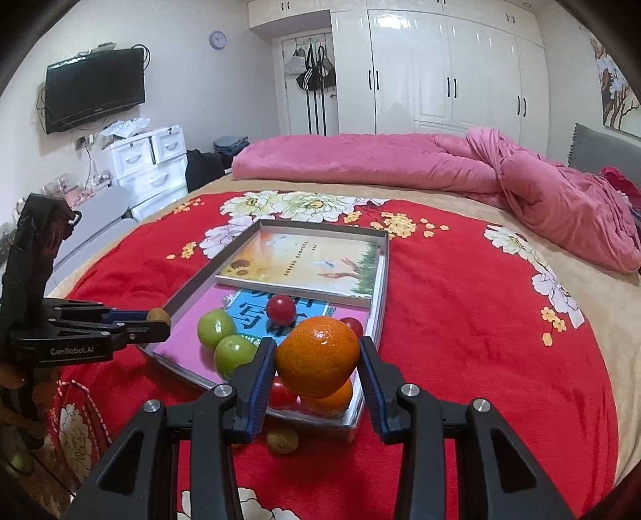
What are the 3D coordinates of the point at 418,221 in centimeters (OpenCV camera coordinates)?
(18.6, -10.8, 41.9)

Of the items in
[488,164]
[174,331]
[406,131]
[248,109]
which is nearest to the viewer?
[174,331]

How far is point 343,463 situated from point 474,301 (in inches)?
9.12

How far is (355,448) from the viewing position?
148 mm

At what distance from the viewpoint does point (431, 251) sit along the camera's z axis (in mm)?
341

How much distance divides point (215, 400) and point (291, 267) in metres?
0.260

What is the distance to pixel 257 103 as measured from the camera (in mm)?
2366

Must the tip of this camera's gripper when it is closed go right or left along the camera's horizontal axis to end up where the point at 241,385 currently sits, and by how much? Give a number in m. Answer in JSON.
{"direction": "left", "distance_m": 0.029}

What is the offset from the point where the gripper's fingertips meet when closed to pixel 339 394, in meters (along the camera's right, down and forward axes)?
(0.013, 0.042, 0.026)

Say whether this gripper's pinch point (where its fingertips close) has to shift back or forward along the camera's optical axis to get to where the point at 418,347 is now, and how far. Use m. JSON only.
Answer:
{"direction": "forward", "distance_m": 0.089}

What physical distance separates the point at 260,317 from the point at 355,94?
2.658m

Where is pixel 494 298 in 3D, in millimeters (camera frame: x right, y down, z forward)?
(221, 23, 249)

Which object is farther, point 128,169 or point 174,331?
point 128,169

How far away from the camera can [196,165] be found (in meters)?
1.396

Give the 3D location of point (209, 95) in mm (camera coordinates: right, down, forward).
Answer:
(-1035, -1754, 1676)

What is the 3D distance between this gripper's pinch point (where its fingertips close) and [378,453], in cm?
10.0

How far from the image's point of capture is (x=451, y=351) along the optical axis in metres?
0.211

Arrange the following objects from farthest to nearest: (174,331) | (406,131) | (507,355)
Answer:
(406,131)
(174,331)
(507,355)

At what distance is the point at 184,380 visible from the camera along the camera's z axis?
17.4cm

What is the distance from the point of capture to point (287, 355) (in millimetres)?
103

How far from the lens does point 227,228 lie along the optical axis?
1.446 feet

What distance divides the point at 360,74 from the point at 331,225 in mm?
2505

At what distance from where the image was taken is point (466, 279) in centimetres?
28.4

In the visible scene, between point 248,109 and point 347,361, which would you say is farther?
point 248,109

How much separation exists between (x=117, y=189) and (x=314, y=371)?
55.90 inches

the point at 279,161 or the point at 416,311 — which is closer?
the point at 416,311

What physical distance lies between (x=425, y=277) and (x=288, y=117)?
3.482 metres
